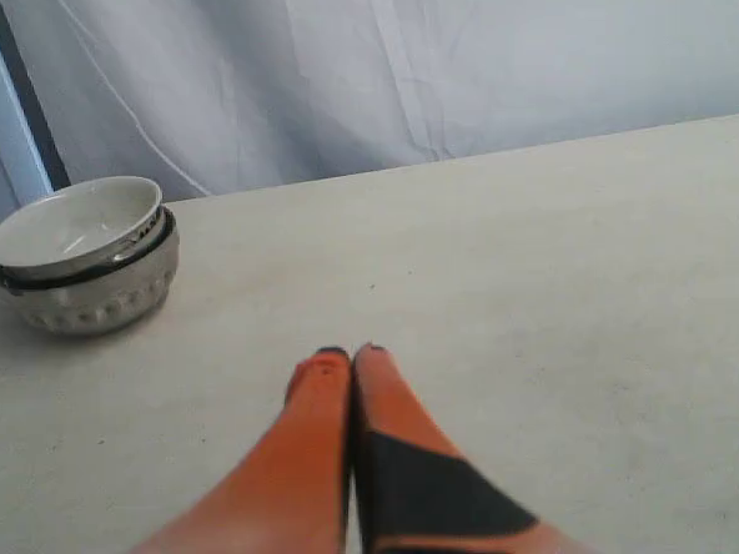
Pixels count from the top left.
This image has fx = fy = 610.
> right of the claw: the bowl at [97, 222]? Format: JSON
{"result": false}
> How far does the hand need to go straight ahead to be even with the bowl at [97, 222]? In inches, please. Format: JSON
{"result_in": 15.1}
